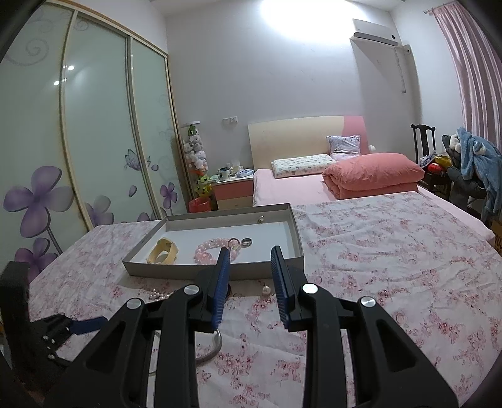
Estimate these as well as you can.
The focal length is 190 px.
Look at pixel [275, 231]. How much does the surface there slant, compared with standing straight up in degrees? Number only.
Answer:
89
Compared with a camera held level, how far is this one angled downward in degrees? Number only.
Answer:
21
